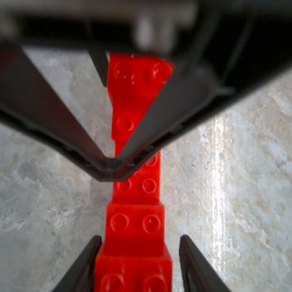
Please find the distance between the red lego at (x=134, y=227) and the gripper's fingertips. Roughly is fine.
The separation between the fingertips and the red lego at (x=134, y=227) measures 2 centimetres.
